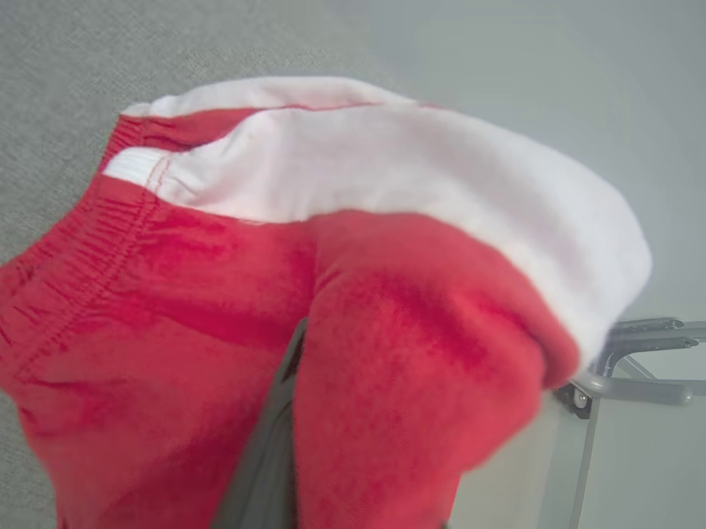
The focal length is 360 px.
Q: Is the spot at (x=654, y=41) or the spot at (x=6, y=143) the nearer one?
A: The spot at (x=6, y=143)
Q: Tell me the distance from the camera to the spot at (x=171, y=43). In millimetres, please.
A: Roughly 177mm
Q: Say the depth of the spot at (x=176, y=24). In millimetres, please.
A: Roughly 182mm
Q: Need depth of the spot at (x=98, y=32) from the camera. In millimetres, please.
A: Roughly 157mm
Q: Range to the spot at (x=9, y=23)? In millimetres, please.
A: Roughly 137mm
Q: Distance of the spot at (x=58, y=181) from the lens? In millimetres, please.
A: Roughly 134mm
